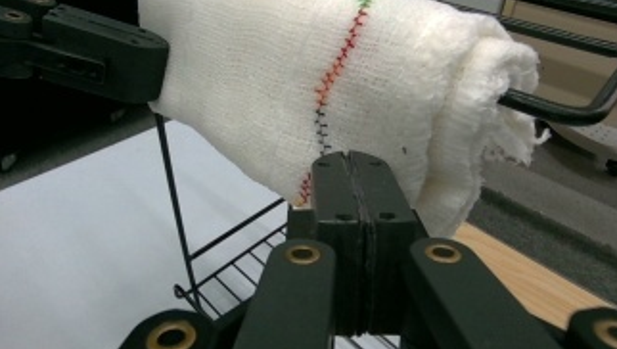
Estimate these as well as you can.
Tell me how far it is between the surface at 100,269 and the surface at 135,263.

Roughly 29 millimetres in a straight line.

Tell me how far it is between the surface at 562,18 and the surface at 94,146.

Roughly 1578 millimetres in a straight line.

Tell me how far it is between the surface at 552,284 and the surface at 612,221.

Roughly 1174 millimetres in a straight line.

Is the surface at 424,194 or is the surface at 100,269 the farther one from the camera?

The surface at 100,269 is the farther one.

